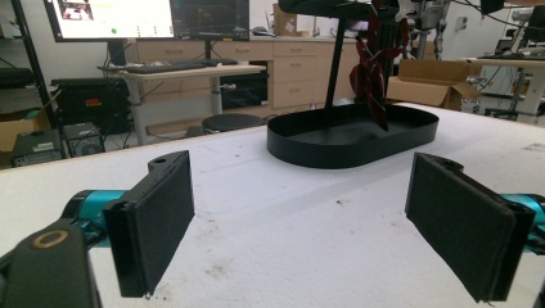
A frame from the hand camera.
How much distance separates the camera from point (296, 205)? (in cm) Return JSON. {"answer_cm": 25.6}
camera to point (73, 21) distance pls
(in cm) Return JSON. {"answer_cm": 132.4}
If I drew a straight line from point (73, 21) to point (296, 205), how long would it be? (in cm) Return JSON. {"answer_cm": 159.6}
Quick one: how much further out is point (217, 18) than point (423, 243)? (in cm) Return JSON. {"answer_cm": 167.6}
